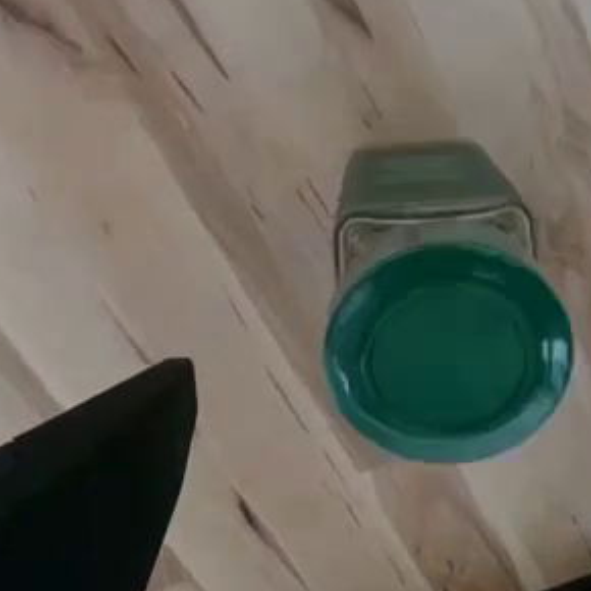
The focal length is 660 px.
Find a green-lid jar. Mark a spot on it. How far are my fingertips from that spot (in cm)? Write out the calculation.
Where the fingertips would meet: pixel (426, 395), depth ~ 10.9 cm
Green-lid jar: pixel (447, 353), depth ~ 11.7 cm
Forward = object depth - fingertip depth = 11.7 - 10.9 = 0.8 cm
Right of the fingertips ~ 0.4 cm
Down from the fingertips ~ -0.6 cm
Distance = sqrt(forward**2 + right**2 + down**2) = sqrt(0.8**2 + 0.4**2 + (-0.6)**2) = 1.1 cm
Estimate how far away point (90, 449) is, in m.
0.072
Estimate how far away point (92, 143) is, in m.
0.215
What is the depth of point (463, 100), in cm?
20.6
